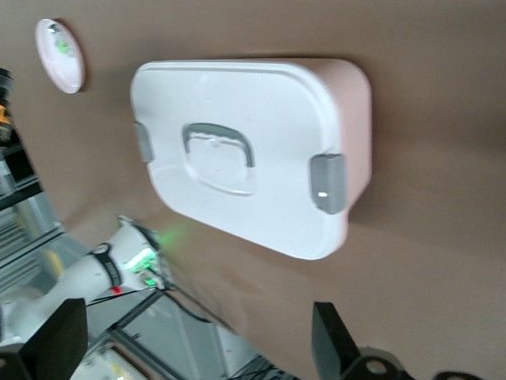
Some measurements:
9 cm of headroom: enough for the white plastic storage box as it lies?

No.

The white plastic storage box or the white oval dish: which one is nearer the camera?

white plastic storage box

